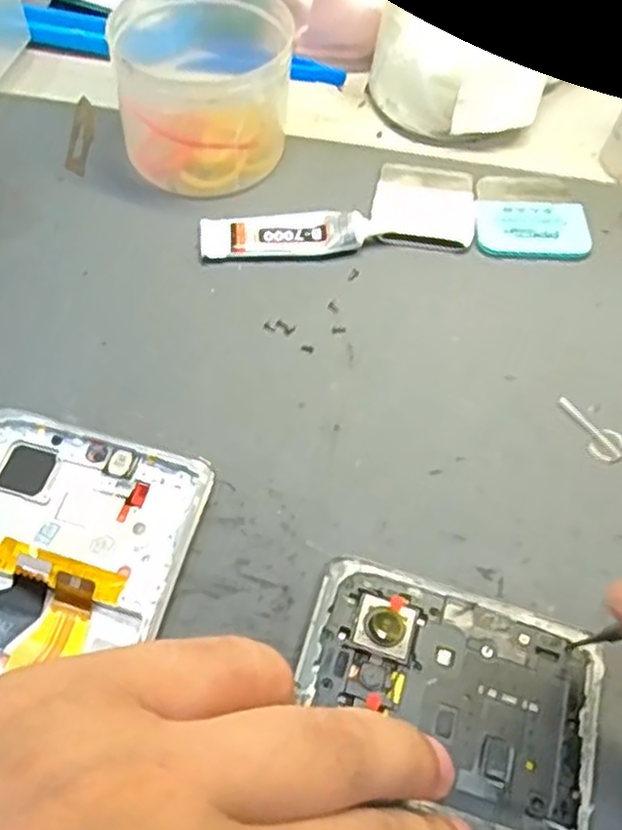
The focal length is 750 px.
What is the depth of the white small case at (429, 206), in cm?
28.0
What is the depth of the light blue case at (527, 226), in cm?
27.3
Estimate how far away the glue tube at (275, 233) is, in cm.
26.7
